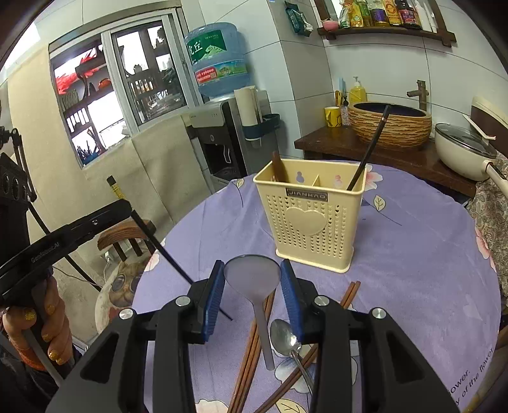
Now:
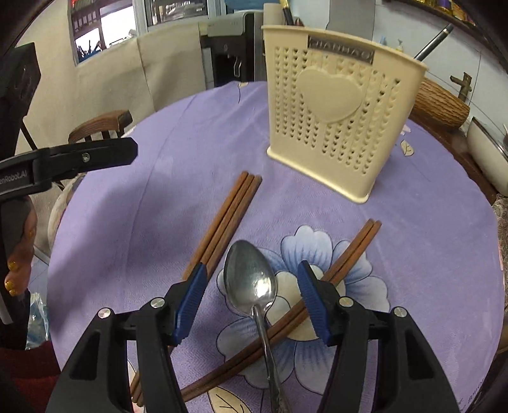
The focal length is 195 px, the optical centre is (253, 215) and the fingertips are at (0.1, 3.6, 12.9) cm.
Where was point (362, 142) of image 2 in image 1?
[333, 241]
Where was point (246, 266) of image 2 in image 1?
[282, 331]
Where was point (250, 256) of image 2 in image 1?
[283, 326]
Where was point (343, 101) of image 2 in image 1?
[315, 224]
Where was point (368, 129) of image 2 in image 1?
[335, 234]
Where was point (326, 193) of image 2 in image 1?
[320, 273]
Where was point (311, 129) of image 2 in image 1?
[301, 239]
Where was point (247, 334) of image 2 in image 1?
[290, 366]
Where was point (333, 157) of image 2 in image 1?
[319, 252]
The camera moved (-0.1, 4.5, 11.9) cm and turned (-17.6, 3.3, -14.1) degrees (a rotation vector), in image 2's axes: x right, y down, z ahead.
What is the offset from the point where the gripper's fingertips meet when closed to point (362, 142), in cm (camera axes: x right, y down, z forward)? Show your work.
Same point in image 1: (333, 241)
Lens distortion: too large to triangulate
Estimated depth ≈ 13.9 cm
Right of the camera ≈ 9.3 cm
Down from the camera ≈ -6.2 cm
From the fingertips = (right, down, depth) − fingertips = (9.3, -6.2, 13.9) − (0.1, 3.6, 12.9) = (9.2, -9.8, 1.0) cm
Would the fingertips close on that exact spot? no
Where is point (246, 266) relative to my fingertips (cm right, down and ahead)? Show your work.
Same point in image 1: (282, 331)
Lens distortion: too large to triangulate
Estimated depth ≈ 14.2 cm
Right of the camera = (x − centre x) × depth / focal length = (246 − 253) × 14.2 / 195 = -0.5 cm
Down from the camera = (y − centre y) × depth / focal length = (266 − 215) × 14.2 / 195 = 3.7 cm
From the fingertips = (right, down, depth) − fingertips = (-0.5, 3.7, 14.2) − (0.1, 3.6, 12.9) = (-0.6, 0.1, 1.3) cm
Would the fingertips close on that exact spot? maybe
